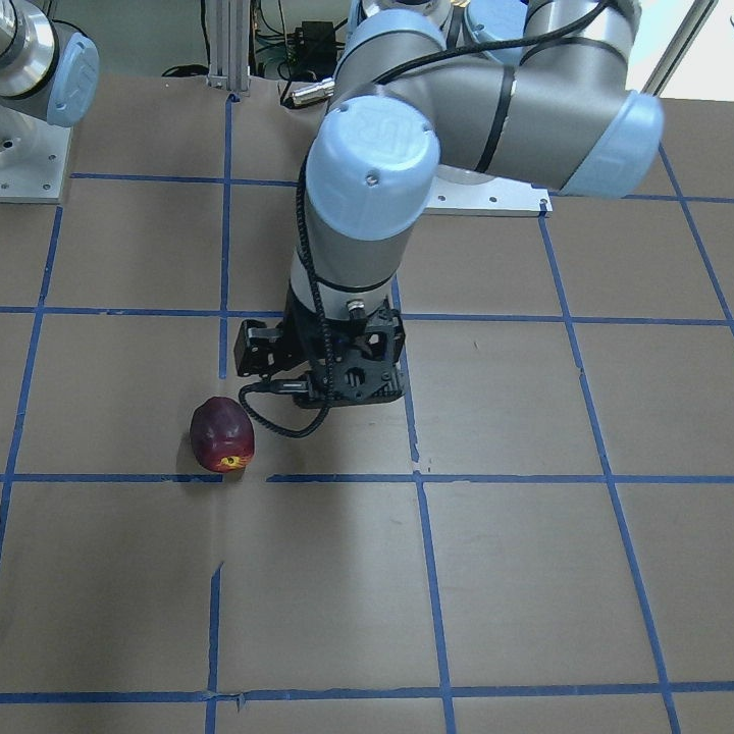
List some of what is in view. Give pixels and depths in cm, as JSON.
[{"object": "dark red apple", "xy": [221, 430], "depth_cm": 80.4}, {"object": "aluminium frame post", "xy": [227, 20], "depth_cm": 109.0}]
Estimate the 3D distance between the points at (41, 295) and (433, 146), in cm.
70.0
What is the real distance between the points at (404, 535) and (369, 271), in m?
0.44
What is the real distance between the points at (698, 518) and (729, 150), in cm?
67.4
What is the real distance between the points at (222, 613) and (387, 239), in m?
0.49
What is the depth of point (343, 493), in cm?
84.8
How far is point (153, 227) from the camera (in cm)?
103.9
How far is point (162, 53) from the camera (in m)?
2.27
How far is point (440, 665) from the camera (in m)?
0.76
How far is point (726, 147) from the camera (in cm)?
117.8
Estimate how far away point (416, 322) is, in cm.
98.4
